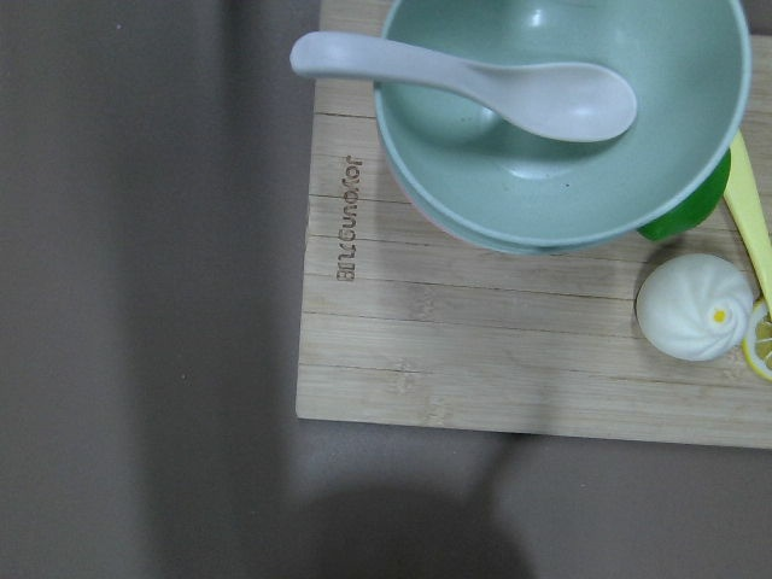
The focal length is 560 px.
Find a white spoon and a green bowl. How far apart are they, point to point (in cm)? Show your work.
White spoon: pixel (563, 101), depth ≈ 24.6 cm
Green bowl: pixel (510, 189), depth ≈ 25.6 cm
Difference in the image plane ≈ 4.3 cm
Depth difference = 25.6 - 24.6 = 1.0 cm
Distance = √(difference in the image plane² + depth difference²) = √(4.3² + 1.0²) = 4.4 cm
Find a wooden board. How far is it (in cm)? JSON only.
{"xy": [451, 334], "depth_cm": 32.6}
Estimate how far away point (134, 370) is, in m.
0.337
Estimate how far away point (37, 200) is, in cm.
32.3
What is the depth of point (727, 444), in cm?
33.9
